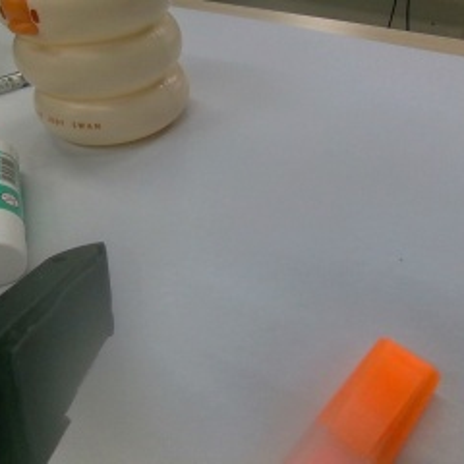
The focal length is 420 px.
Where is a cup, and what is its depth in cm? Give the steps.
Position in the image: (101, 66)
Edges: (20, 72), (184, 72)
Apparent size = 184 − 20 = 164 px
Real size ≈ 9.7 cm
Depth = focal length × real size ÷ apparent size = 420 × 9.7 ÷ 164 = 24.8 cm
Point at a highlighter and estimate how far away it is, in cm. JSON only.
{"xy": [374, 406], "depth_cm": 12.9}
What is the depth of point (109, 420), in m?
0.144
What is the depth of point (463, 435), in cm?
13.5
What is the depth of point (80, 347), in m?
0.076
